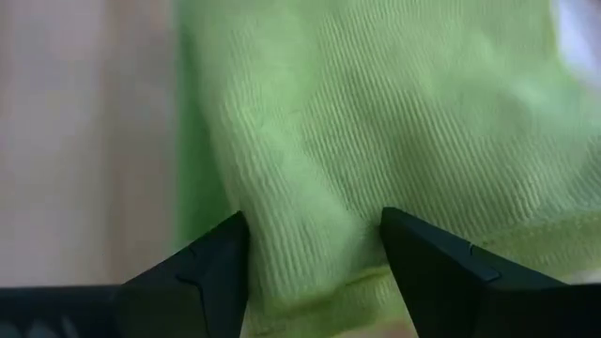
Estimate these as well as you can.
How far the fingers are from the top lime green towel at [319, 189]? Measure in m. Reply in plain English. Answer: From the end effector fingertips to the top lime green towel at [319, 189] it is 0.01 m.
